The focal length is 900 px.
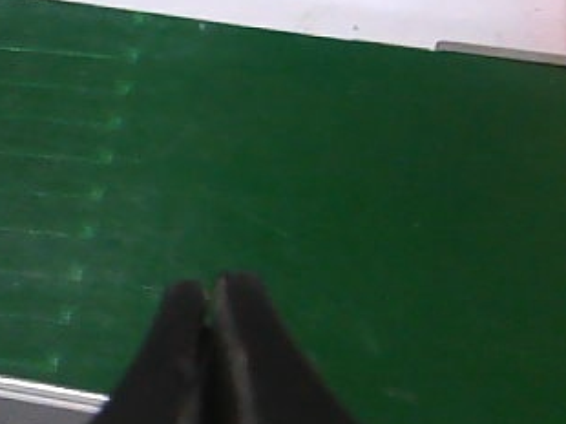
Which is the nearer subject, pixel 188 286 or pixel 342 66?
pixel 188 286

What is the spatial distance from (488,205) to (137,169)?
0.122m

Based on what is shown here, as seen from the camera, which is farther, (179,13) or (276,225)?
(179,13)

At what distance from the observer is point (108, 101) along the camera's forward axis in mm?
325

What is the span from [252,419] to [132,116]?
251 millimetres

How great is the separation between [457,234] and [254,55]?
9.8 cm

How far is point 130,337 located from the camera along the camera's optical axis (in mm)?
291

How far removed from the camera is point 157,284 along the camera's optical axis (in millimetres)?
298

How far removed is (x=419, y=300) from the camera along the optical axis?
11.90 inches

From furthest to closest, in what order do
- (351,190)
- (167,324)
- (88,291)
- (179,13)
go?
1. (179,13)
2. (351,190)
3. (88,291)
4. (167,324)

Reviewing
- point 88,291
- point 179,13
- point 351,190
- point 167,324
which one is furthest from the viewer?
point 179,13

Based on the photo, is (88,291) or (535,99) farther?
(535,99)

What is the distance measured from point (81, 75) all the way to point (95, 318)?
9.3 centimetres

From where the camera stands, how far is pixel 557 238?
0.314 meters

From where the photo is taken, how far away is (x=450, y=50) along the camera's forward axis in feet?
1.123

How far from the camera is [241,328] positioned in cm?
9.8

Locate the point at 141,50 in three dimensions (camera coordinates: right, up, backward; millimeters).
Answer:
(-54, 61, -334)

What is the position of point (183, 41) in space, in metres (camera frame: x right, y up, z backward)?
(-0.038, 0.065, -0.337)

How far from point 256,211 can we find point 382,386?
6.9 centimetres

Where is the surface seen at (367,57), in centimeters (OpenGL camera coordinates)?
(3.2, 5.8, -33.9)

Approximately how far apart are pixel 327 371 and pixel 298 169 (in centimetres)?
7.0

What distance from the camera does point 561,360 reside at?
29.7 centimetres

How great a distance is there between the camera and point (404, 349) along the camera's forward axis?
0.969ft
